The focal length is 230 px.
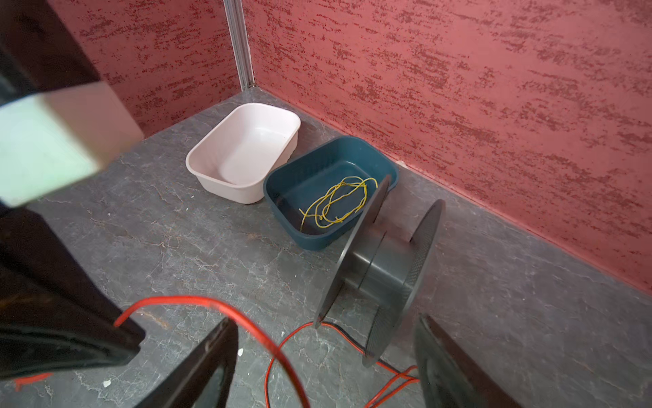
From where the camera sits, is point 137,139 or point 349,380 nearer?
point 137,139

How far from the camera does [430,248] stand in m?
0.199

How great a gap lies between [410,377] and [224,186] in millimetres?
392

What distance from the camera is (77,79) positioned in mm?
64

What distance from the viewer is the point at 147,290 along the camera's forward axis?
35.2 cm

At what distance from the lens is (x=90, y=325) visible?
4.13 inches

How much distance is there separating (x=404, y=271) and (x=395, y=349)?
5.70 inches

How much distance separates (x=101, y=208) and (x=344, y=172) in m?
0.483

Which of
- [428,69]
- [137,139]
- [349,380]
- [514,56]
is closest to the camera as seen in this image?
[137,139]

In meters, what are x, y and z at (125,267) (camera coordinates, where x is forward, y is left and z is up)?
(0.371, 0.318, -0.105)

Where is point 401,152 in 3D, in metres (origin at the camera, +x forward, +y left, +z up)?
(0.565, -0.197, 0.105)

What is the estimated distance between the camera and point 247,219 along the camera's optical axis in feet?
1.438

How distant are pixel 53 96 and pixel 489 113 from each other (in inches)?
20.20

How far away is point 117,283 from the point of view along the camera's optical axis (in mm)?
356

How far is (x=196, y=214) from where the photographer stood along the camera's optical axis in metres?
0.439

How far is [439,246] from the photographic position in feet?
1.395

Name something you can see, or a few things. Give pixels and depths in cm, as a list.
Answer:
- empty white bin (225, 184): 40.3 cm
- empty dark spool (384, 268): 25.3 cm
- teal bin (317, 241): 36.1 cm

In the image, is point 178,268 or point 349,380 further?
point 178,268
